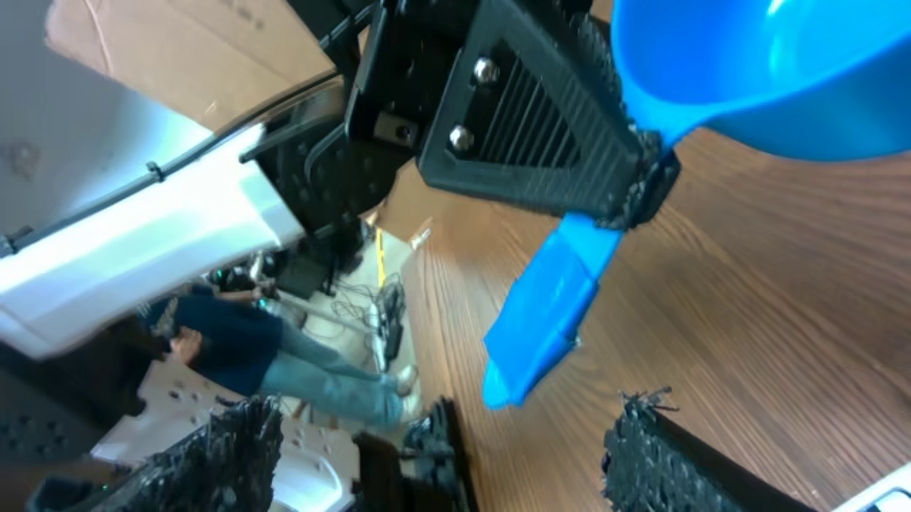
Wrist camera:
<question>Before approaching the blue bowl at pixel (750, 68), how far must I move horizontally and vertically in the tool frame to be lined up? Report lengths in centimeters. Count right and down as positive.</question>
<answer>(7.6, -6.6)</answer>
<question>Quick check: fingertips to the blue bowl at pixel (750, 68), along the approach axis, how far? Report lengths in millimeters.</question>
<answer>54</answer>
